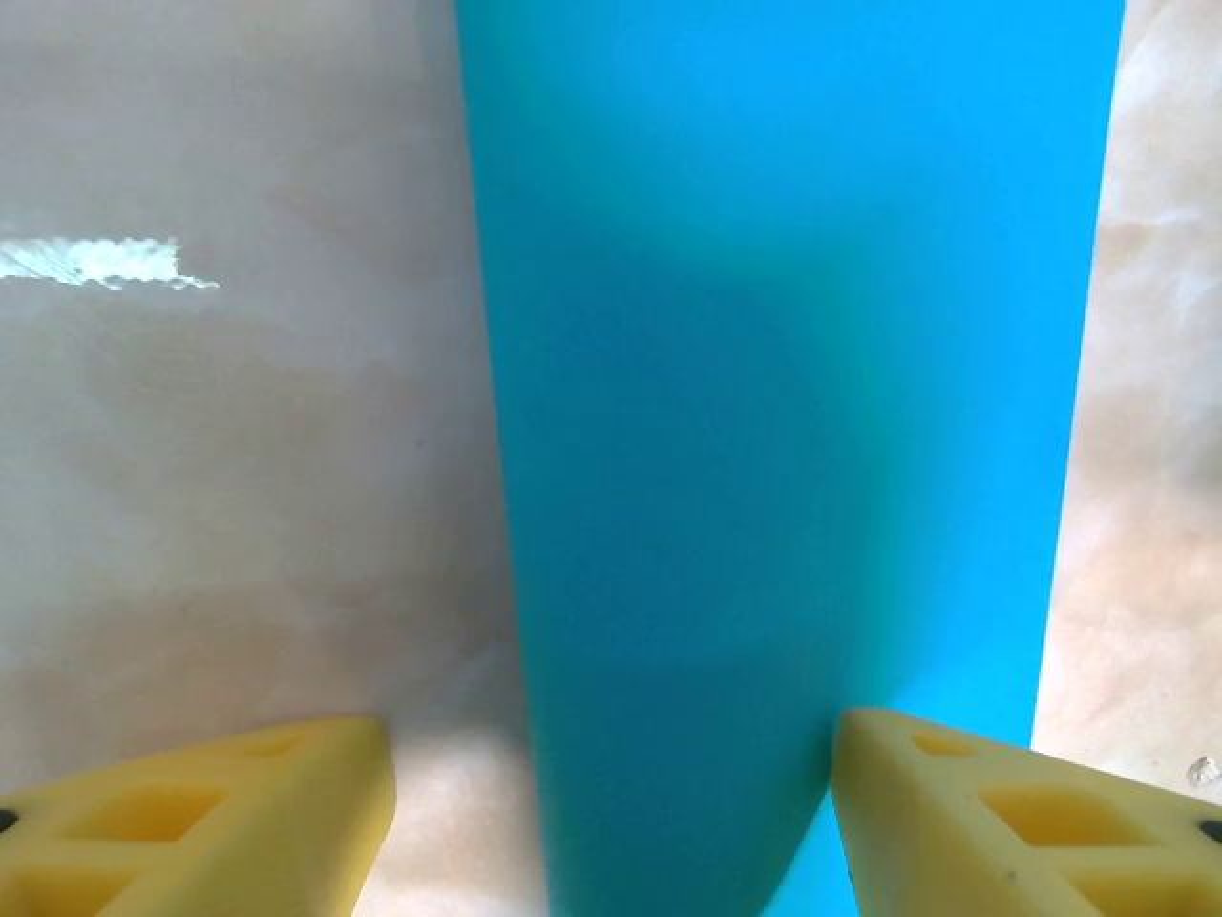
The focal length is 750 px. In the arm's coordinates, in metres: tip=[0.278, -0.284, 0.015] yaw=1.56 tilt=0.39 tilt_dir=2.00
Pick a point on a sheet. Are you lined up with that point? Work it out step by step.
Sheet: at (783, 421)
Where the gripper would land: (605, 739)
Gap right in the image ≈ 0.022 m
Gap up in the image ≈ 0.038 m
Image right, in the arm's axes = (cos(yaw), sin(yaw)) = (cos(1.56), sin(1.56)) = (0.011, 1.000)
Image up, in the arm's axes = (-sin(yaw), cos(yaw)) = (-1.000, 0.011)
Move = gap right * image right + gap up * image up = 0.022 * (0.011, 1.000) + 0.038 * (-1.000, 0.011) = (-0.038, 0.022) m
New position = tip + move = (0.278, -0.284) + (-0.038, 0.022) = (0.240, -0.262) m
Distance to move = sqrt((-0.038)^2 + 0.022^2) = 0.044 m
Lined up (within 0.02 m)? 0.044 >= 0.02, so no
